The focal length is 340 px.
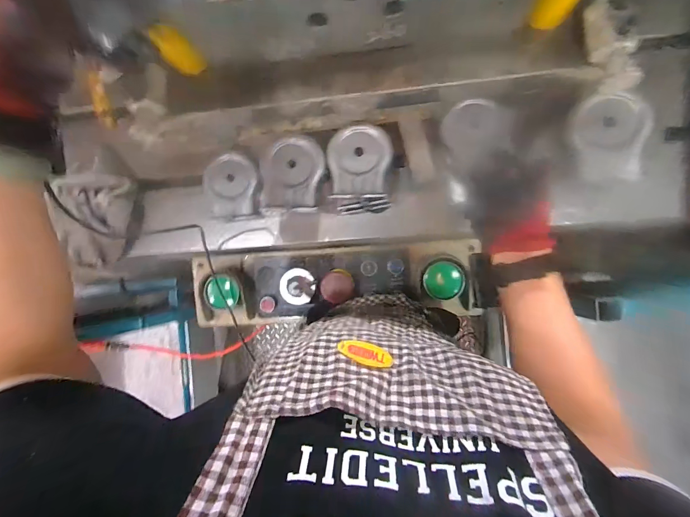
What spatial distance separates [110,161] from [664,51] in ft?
3.104

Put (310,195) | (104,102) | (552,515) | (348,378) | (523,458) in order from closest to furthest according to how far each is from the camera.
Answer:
(552,515), (523,458), (348,378), (310,195), (104,102)

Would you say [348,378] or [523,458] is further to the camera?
[348,378]

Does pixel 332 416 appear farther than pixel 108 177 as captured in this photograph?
No

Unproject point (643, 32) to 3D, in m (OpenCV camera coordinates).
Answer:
(0.486, -0.370, 0.556)

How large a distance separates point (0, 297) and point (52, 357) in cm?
5.7

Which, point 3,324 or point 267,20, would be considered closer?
point 3,324

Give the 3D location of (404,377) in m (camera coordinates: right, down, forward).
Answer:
(0.048, 0.095, 0.273)

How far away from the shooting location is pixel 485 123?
1.606 ft

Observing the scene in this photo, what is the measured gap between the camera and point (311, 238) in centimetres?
58.8

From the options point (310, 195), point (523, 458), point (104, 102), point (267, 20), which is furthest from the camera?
point (104, 102)

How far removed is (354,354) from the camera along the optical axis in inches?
11.18

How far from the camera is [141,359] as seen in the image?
3.382 feet

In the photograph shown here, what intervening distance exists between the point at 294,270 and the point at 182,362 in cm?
63.8

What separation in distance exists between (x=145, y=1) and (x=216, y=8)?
102 millimetres

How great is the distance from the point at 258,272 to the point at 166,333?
1.856ft

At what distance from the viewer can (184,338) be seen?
1051 millimetres

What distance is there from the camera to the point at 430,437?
23.5 cm

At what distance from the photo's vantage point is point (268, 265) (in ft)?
2.176

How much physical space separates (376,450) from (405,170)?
44.1 centimetres

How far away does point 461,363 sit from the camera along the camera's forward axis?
11.25 inches

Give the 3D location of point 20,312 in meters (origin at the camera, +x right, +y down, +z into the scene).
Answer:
(-0.233, 0.039, 0.245)

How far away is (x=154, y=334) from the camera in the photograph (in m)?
1.016
